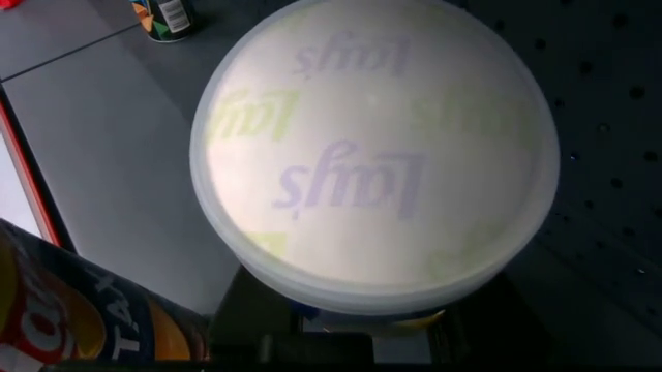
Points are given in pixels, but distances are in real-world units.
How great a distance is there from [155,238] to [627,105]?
327mm

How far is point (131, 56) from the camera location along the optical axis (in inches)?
16.87

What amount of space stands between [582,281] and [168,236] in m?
0.323

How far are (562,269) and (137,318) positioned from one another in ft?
0.907

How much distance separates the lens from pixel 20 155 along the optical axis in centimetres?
34.3

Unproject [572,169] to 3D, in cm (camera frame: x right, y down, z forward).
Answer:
(15.1, -1.2, 21.1)

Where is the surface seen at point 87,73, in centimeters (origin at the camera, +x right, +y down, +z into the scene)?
(-29.1, -14.1, 41.2)

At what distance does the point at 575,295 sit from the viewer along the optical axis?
24.3cm

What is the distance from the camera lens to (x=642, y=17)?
15.0cm

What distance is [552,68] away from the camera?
0.620 feet

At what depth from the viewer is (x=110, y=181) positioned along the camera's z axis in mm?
322

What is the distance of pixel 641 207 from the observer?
0.626ft

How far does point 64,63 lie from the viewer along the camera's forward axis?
426mm

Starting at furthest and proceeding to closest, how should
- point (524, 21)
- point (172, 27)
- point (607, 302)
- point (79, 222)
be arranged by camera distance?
point (172, 27) → point (79, 222) → point (607, 302) → point (524, 21)

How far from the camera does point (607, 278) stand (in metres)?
0.231

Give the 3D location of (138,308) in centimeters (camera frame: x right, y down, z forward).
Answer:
(-8.3, 5.2, 15.0)

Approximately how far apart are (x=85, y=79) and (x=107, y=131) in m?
0.104

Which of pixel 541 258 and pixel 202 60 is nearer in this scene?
pixel 541 258

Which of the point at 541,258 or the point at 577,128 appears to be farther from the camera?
the point at 541,258

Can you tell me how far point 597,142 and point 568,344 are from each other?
5.36 inches

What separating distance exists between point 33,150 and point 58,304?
0.328 metres

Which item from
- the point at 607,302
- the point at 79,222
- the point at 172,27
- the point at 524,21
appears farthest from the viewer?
the point at 172,27
